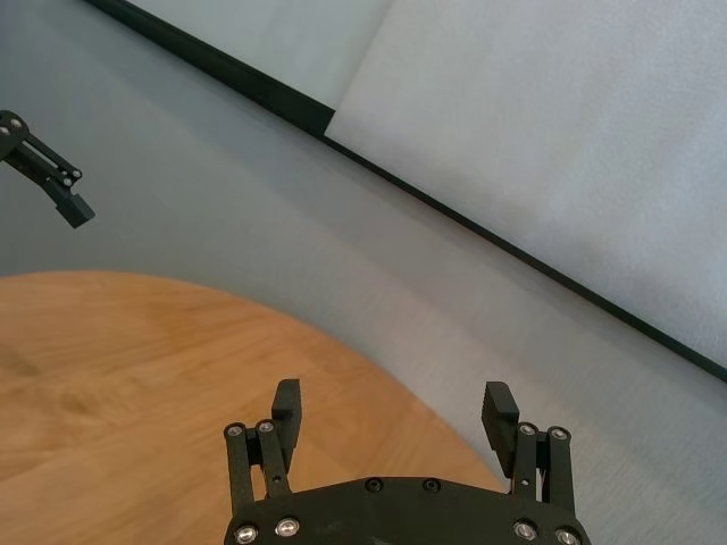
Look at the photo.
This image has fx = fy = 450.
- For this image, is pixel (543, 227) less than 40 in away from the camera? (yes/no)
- yes
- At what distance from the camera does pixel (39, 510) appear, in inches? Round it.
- About 10 in.
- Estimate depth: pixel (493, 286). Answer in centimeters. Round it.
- I'd say 59 cm.
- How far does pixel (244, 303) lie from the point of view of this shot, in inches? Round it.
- I'd estimate 25 in.
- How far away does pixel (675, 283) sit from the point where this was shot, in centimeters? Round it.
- The depth is 47 cm.
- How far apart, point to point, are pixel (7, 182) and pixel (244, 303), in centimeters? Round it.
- Roughly 140 cm in a straight line.
